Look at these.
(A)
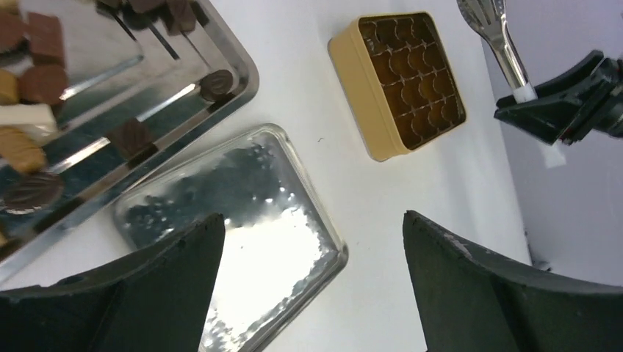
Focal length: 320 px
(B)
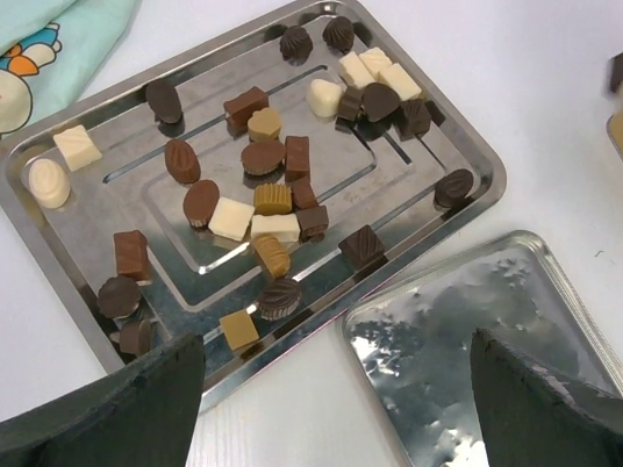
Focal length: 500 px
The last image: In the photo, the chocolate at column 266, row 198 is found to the left of the gripper.
